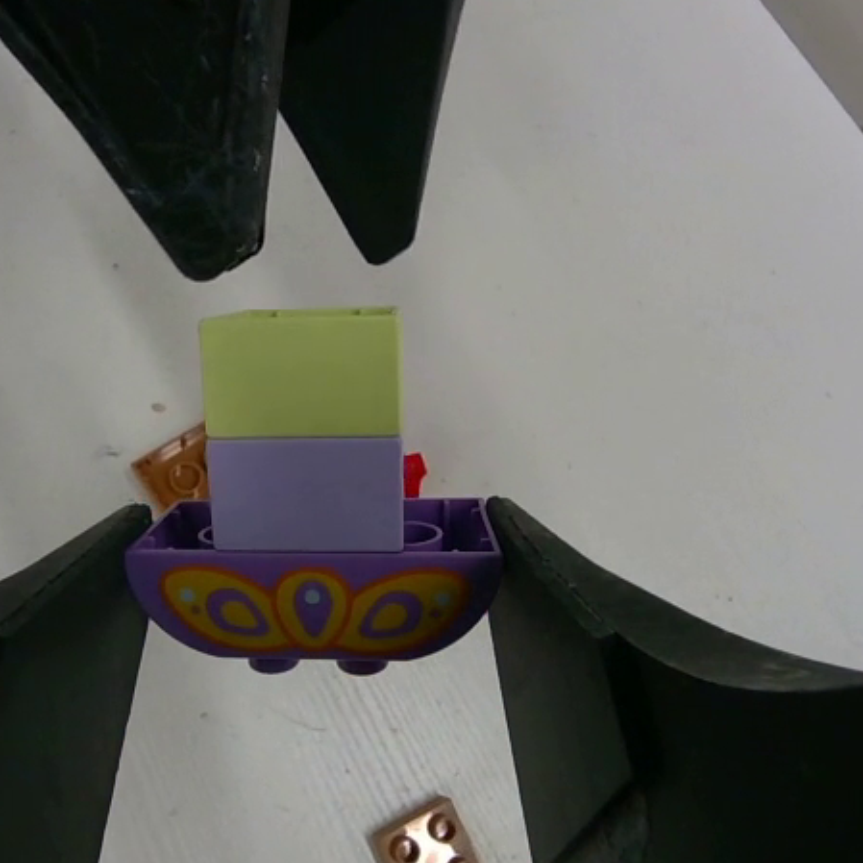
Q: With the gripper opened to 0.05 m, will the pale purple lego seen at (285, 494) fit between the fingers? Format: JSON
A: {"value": true}
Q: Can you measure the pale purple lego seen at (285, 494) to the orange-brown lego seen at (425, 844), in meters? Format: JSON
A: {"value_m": 0.213}
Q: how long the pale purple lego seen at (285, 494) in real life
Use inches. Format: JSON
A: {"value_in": 1.2}
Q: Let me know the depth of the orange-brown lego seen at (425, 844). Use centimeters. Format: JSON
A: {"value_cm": 27.6}
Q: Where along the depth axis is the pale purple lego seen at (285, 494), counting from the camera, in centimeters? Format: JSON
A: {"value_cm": 12.3}
